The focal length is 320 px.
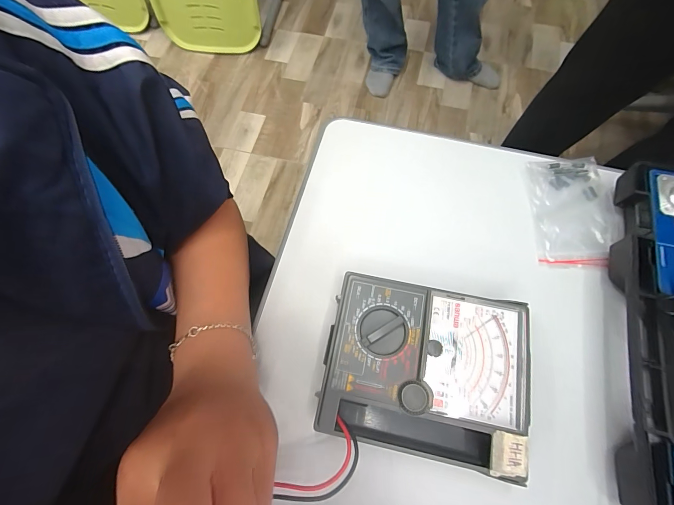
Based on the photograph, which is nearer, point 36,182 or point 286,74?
point 36,182

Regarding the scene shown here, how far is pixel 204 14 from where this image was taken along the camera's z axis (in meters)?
1.17

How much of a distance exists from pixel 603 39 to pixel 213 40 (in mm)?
1250

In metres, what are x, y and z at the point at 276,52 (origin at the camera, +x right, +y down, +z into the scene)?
(-0.234, -0.767, 1.239)

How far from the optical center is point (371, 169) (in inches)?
13.95

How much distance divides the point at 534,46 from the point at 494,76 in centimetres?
19.7

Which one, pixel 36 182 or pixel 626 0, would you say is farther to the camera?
pixel 626 0

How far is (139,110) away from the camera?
20.6cm

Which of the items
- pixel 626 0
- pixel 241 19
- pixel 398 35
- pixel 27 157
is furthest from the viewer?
pixel 241 19

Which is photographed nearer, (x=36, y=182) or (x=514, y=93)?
(x=36, y=182)

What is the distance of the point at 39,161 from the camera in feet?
0.48

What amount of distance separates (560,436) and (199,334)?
0.949ft

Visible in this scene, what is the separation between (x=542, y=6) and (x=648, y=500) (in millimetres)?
1575

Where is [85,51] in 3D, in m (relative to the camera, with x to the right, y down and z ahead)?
(-0.154, -0.123, 0.198)

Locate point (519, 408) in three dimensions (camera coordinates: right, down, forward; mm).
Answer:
(132, 113, 234)

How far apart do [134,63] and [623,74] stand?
2.164 feet

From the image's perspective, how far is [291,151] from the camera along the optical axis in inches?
43.03

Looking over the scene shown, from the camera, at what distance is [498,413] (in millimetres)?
233

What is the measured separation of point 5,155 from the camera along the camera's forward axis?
137 millimetres

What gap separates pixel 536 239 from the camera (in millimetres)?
305

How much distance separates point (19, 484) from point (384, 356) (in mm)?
236

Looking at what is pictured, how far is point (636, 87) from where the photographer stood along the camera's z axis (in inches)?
20.54

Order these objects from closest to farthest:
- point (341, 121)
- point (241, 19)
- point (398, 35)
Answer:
point (341, 121) < point (398, 35) < point (241, 19)
